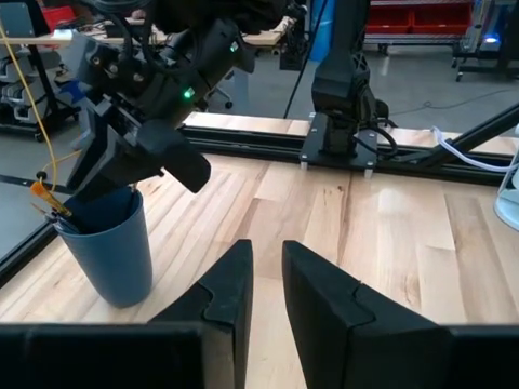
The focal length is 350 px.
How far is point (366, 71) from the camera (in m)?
0.523
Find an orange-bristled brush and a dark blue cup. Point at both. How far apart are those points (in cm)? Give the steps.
Orange-bristled brush: at (50, 198), depth ≈ 32.8 cm
Dark blue cup: at (109, 252), depth ≈ 33.2 cm
Offset across the image ≈ 7.5 cm
Depth offset = 33.2 - 32.8 = 0.4 cm
Distance = sqrt(offset across the image^2 + depth offset^2) = sqrt(7.5^2 + 0.4^2) = 7.5 cm
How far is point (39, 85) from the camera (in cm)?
265.7
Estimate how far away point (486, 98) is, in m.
2.826
